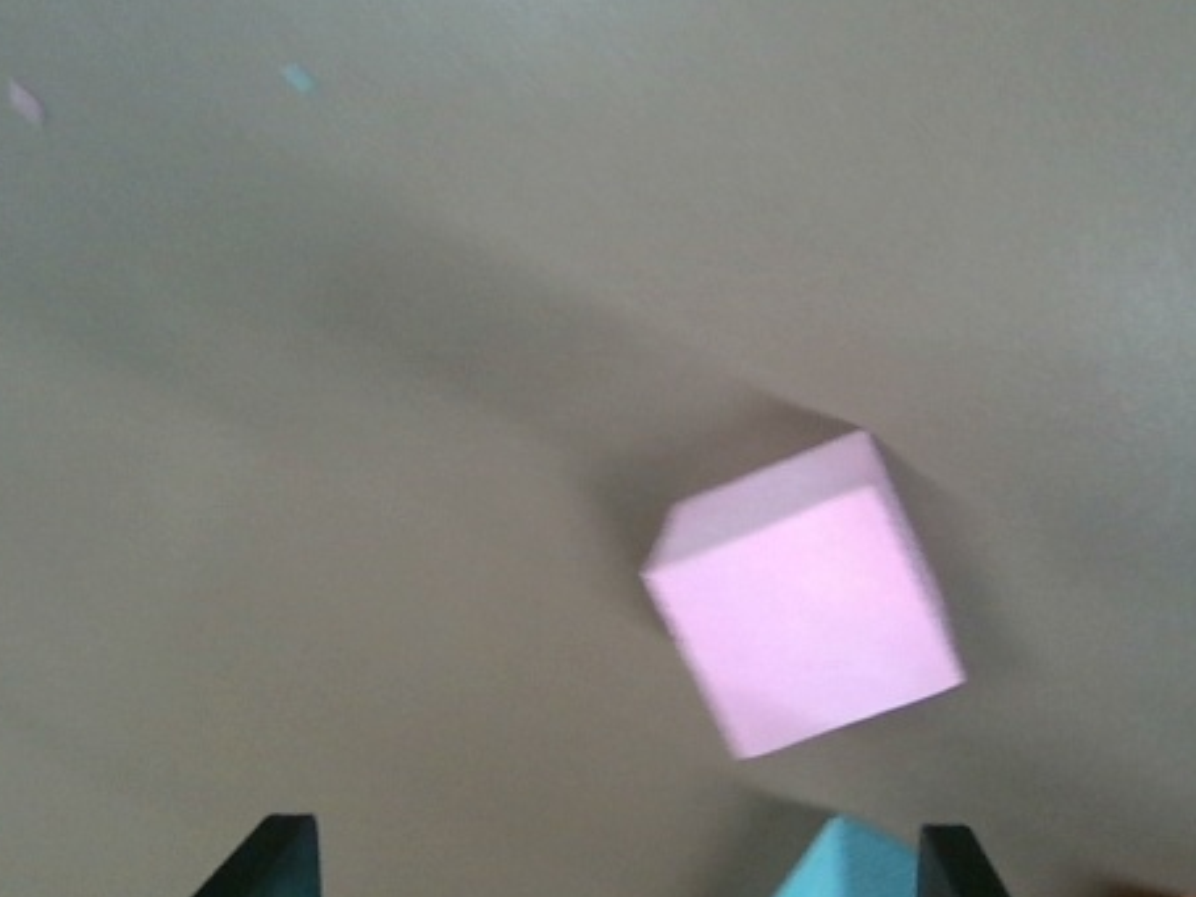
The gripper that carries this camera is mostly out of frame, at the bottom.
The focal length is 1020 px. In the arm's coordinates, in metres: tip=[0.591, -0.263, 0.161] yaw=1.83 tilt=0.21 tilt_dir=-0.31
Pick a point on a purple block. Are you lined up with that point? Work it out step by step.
Purple block: pixel (789, 582)
Spot straight below the gripper: (691, 616)
Gap right in the image: about 0.025 m
Gap up in the image: about 0.010 m
Image right, in the arm's axes = (cos(yaw), sin(yaw)) = (cos(1.83), sin(1.83)) = (-0.256, 0.967)
Image up, in the arm's axes = (-sin(yaw), cos(yaw)) = (-0.967, -0.256)
Move = gap right * image right + gap up * image up = 0.025 * (-0.256, 0.967) + 0.010 * (-0.967, -0.256) = (-0.016, 0.022) m
Target = tip + move = (0.591, -0.263) + (-0.016, 0.022) = (0.575, -0.241) m
Distance to move = sqrt((-0.016)^2 + 0.022^2) = 0.027 m
Lined up (within 0.02 m)? 0.027 >= 0.02, so no
